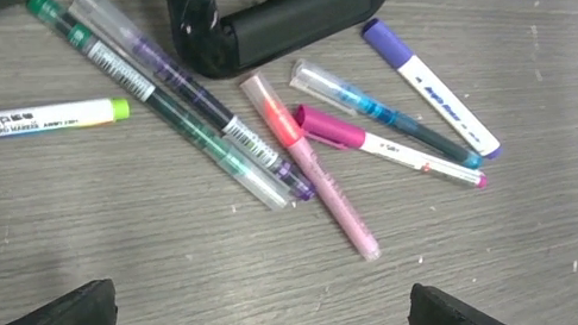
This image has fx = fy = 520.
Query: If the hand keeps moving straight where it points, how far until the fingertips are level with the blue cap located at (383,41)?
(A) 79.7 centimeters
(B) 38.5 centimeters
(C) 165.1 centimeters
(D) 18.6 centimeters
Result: (D) 18.6 centimeters
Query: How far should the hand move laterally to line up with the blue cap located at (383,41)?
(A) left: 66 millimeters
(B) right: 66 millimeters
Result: (B) right: 66 millimeters
